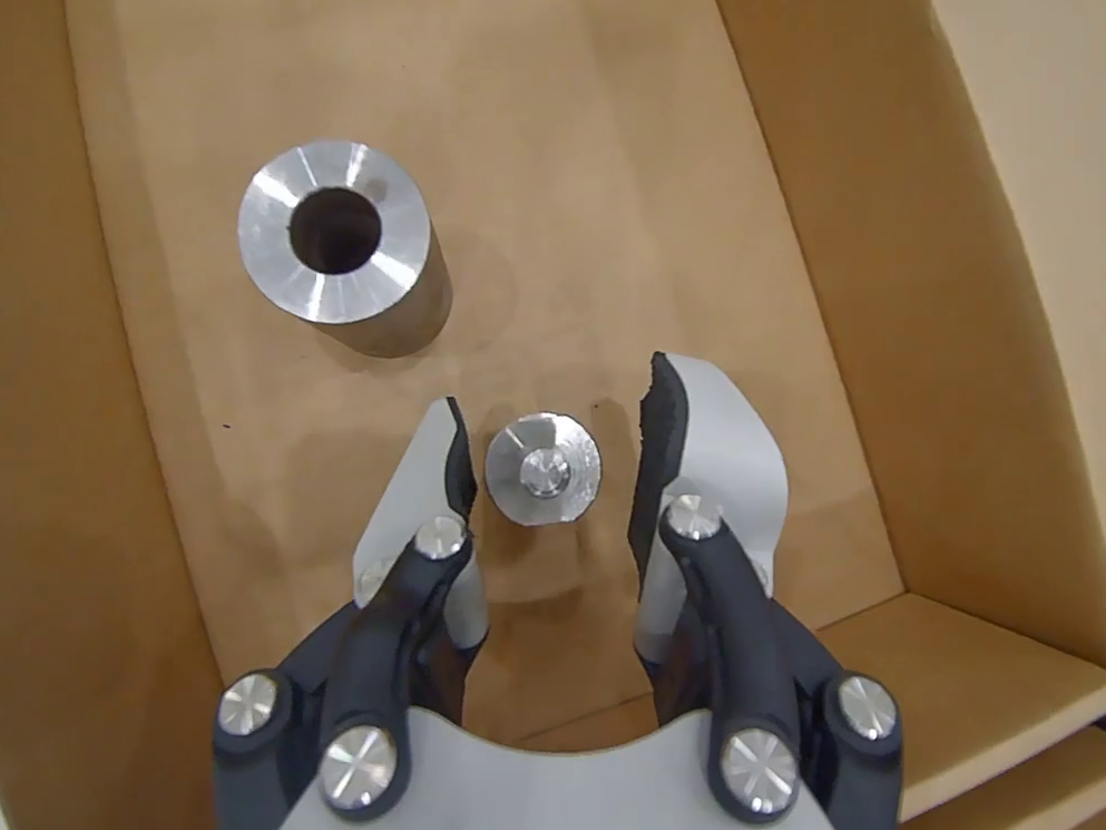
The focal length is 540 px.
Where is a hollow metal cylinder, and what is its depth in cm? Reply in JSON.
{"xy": [336, 228], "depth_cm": 11.6}
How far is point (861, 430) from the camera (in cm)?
16.5
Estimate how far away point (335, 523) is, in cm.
15.0
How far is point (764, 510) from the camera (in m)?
0.094
